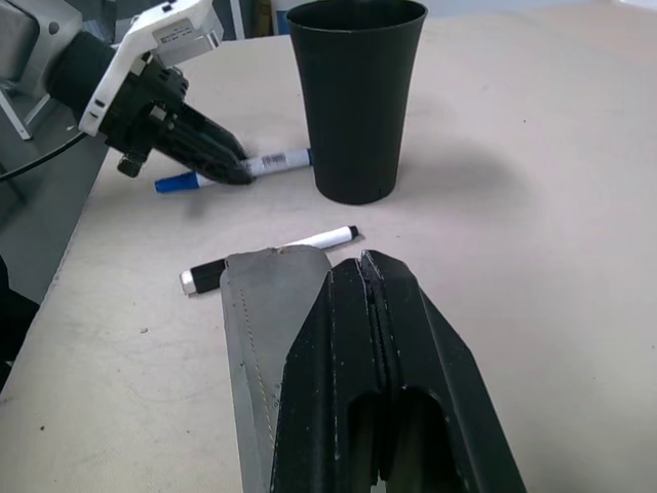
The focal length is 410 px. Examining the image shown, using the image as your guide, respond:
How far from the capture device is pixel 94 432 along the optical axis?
175 mm

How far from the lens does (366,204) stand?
0.29 metres

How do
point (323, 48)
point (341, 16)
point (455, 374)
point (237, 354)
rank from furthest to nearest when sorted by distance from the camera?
1. point (341, 16)
2. point (323, 48)
3. point (237, 354)
4. point (455, 374)

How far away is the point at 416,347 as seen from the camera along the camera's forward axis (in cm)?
6.3

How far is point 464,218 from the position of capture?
0.27 metres

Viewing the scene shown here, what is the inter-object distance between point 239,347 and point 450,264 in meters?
0.13

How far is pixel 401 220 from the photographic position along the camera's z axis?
10.73 inches

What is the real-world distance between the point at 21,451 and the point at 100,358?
0.155ft

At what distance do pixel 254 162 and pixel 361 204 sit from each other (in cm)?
9.3

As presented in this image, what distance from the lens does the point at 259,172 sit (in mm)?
319

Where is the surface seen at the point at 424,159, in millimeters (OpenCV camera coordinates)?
(81, -70, 329)

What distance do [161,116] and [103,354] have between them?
6.13 inches

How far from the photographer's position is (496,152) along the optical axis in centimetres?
33.0

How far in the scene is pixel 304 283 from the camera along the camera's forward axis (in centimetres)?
19.5

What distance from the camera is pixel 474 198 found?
0.937ft

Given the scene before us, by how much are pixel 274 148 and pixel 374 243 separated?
0.15m

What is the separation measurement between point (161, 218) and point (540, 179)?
27.8cm

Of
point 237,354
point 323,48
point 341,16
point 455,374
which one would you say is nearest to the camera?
point 455,374

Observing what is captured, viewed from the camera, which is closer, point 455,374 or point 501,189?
point 455,374

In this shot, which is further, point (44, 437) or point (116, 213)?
point (116, 213)

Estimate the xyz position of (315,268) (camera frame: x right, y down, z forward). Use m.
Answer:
(-0.004, 0.012, 0.203)

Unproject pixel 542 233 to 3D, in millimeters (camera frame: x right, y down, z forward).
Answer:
(137, -7, 253)

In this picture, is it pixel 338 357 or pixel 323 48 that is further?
pixel 323 48
